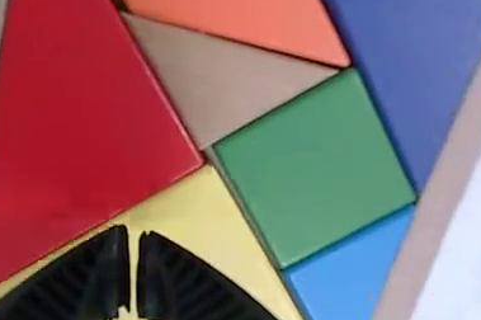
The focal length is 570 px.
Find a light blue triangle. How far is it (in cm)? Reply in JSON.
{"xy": [358, 281], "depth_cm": 13.7}
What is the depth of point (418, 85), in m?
0.125
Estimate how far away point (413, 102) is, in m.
0.126
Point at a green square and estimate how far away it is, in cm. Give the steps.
Pixel: (315, 166)
Edges: (242, 209), (385, 132)
Size in the image = sqrt((385 - 242)**2 + (209 - 132)**2) = 162 px
Real size ~ 3.6 cm
Depth = focal length * real size / size in the image = 570 * 3.6 / 162 = 12.7 cm
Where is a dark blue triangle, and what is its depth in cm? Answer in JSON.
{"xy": [405, 14], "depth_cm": 12.1}
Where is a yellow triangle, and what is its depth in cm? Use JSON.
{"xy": [207, 230], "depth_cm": 13.5}
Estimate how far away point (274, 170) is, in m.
0.129
